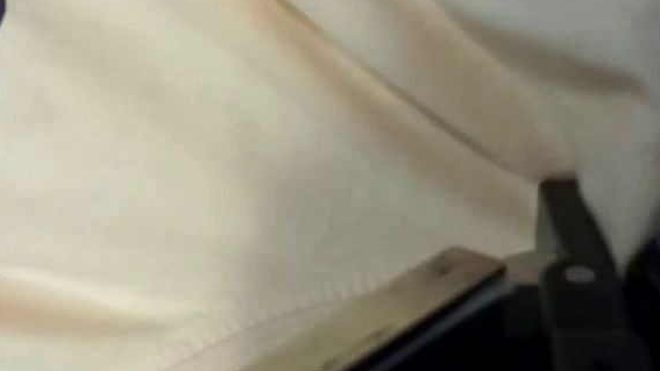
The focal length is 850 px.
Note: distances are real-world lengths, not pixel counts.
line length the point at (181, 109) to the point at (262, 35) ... 0.9 inches
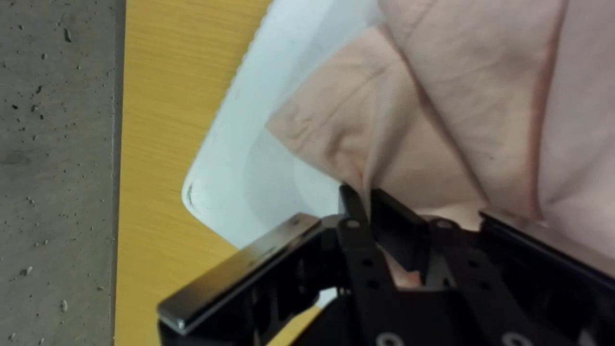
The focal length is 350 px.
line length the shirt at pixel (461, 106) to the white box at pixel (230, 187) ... 4.5 inches
